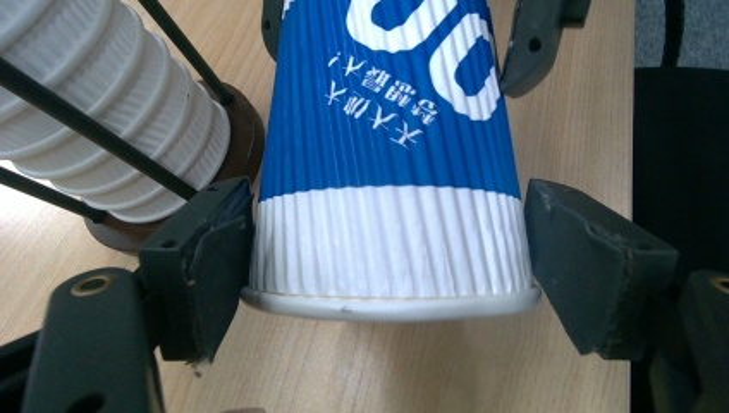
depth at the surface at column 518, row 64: 10 cm
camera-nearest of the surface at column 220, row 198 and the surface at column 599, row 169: The surface at column 220, row 198
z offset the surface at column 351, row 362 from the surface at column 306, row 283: 7 cm
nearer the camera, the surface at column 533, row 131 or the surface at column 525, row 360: The surface at column 525, row 360
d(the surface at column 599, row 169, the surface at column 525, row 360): 8 cm
